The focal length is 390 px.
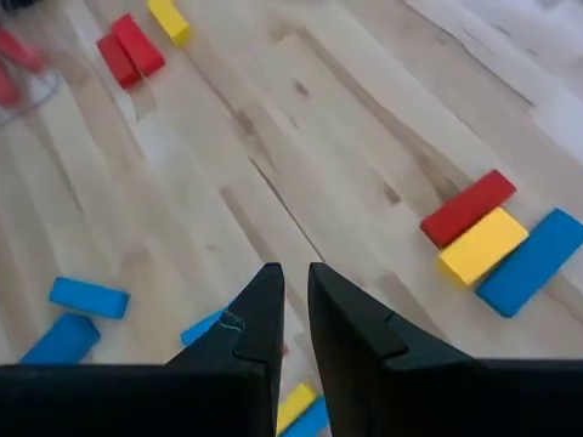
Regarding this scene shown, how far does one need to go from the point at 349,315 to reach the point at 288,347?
26.7cm

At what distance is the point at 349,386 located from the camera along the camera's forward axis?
0.075 meters

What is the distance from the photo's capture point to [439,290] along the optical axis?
0.323 meters

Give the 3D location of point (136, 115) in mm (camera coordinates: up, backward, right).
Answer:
(114, -428, -173)

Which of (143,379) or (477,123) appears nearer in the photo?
(143,379)

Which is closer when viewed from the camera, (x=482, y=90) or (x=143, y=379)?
(x=143, y=379)

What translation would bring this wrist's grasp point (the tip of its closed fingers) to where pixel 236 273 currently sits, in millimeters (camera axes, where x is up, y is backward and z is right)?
(-32, -244, -53)

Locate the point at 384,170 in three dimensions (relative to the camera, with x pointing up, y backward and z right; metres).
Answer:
(0.043, -0.362, 0.083)

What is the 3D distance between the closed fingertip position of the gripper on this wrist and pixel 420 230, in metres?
0.254

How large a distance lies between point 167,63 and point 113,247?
0.719ft

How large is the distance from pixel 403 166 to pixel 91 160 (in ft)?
1.068

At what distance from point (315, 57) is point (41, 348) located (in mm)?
382

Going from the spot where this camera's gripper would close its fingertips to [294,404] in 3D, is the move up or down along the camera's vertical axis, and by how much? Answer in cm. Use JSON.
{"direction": "down", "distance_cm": 11.9}

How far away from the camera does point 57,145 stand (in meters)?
0.434

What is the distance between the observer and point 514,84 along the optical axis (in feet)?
1.209

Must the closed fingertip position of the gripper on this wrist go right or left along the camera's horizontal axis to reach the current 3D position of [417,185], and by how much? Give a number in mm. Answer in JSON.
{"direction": "right", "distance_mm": 106}

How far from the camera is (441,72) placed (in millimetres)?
384

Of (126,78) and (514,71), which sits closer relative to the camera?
(514,71)

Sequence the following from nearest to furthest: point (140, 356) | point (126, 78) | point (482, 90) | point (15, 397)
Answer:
point (15, 397)
point (140, 356)
point (482, 90)
point (126, 78)

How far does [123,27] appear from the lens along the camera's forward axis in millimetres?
453

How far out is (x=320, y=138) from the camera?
383 millimetres

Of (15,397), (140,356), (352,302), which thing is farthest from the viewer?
(140,356)

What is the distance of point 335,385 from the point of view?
0.273 ft

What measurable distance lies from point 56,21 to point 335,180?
442 millimetres

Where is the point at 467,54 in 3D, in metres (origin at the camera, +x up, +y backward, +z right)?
(0.158, -0.386, 0.168)

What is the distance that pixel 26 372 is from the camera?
0.111ft

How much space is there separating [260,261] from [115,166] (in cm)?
19.4
